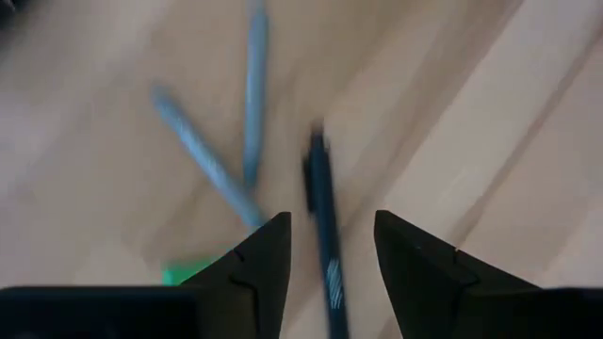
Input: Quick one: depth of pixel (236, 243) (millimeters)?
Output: Roughly 139 millimeters
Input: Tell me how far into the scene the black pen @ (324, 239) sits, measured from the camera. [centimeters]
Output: Roughly 13.9 centimeters
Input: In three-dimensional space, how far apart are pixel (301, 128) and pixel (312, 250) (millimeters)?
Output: Roughly 57 millimeters
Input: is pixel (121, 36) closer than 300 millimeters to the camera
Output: Yes
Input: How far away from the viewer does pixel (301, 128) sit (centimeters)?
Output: Roughly 14.2 centimeters
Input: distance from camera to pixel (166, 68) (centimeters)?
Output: Roughly 13.7 centimeters
